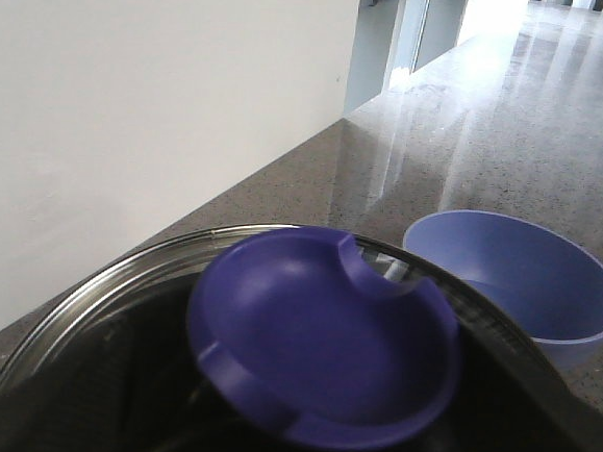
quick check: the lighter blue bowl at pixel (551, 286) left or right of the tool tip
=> Right
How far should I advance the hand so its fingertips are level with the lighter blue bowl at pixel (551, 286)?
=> 25.9 cm
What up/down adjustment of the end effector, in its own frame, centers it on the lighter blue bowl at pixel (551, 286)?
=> Down: 12.7 cm
